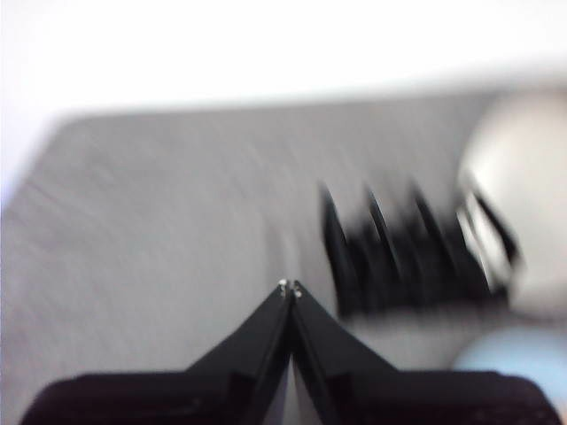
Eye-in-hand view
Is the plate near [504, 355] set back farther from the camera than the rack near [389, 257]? no
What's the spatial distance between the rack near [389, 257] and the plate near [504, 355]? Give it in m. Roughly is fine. 0.14 metres
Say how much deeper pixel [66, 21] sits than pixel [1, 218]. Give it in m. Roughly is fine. 0.14 metres
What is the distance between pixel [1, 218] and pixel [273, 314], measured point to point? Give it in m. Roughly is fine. 0.59 metres
